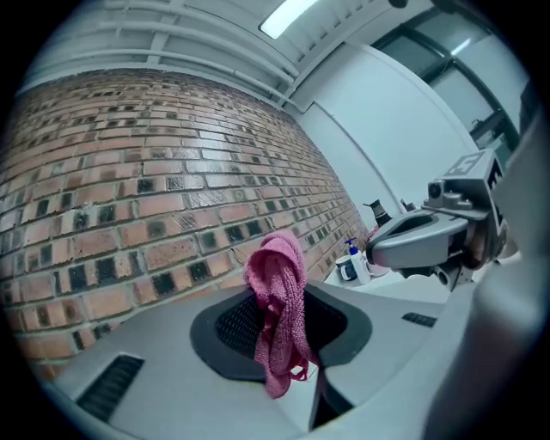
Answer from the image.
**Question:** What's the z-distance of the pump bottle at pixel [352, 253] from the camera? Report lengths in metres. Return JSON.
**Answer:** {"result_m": 0.426}

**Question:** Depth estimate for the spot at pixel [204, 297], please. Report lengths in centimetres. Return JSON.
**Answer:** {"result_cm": 7.1}

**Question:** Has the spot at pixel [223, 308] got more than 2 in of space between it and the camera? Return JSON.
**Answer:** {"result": true}

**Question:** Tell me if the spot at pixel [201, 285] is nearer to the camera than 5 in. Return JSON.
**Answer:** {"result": false}

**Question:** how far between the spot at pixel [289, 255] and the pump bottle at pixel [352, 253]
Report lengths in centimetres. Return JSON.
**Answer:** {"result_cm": 44.7}

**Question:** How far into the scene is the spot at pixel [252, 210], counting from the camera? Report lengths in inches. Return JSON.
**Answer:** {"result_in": 16.5}

